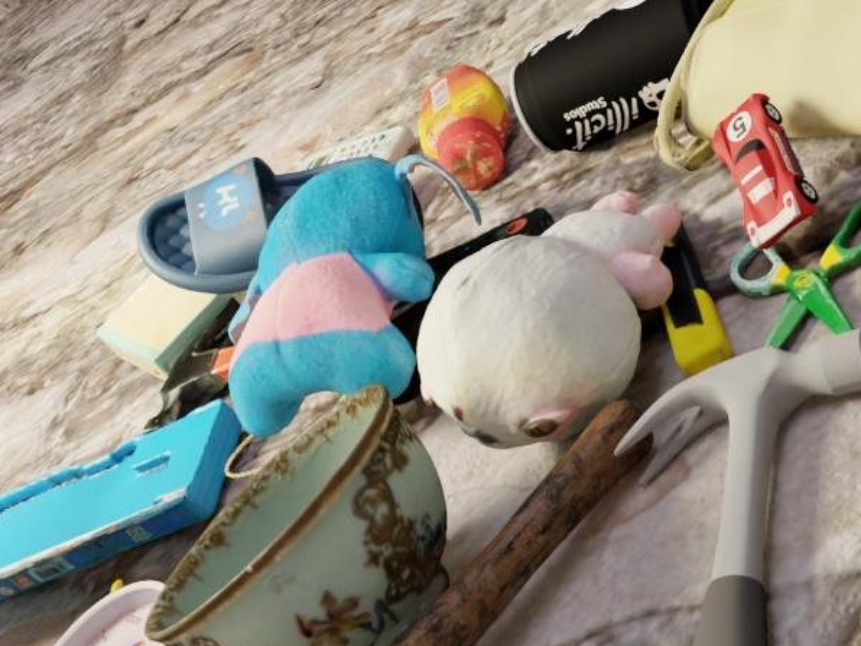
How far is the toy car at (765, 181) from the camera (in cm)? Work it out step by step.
Edge pixels: (735, 110), (789, 230)
Actual size across the view ~ 7.1 cm
Size in the image = sqrt((789 - 735)**2 + (230 - 110)**2) = 132 px
Focal length ~ 1330 px
Depth = focal length * actual size / size in the image = 1330 * 7.1 / 132 = 71.5 cm
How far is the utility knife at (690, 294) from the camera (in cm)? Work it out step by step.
Edge pixels: (667, 241), (714, 365)
Actual size across the view ~ 7.4 cm
Size in the image = sqrt((714 - 667)**2 + (365 - 241)**2) = 133 px
Depth = focal length * actual size / size in the image = 1330 * 7.4 / 133 = 74.0 cm
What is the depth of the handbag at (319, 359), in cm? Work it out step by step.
Edge pixels: (228, 361), (416, 359)
Actual size across the view ~ 12.0 cm
Size in the image = sqrt((416 - 228)**2 + (361 - 359)**2) = 188 px
Depth = focal length * actual size / size in the image = 1330 * 12.0 / 188 = 84.9 cm
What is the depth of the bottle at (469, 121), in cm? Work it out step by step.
Edge pixels: (465, 64), (465, 189)
Actual size across the view ~ 9.6 cm
Size in the image = 189 - 64 = 125 px
Depth = focal length * actual size / size in the image = 1330 * 9.6 / 125 = 102.1 cm
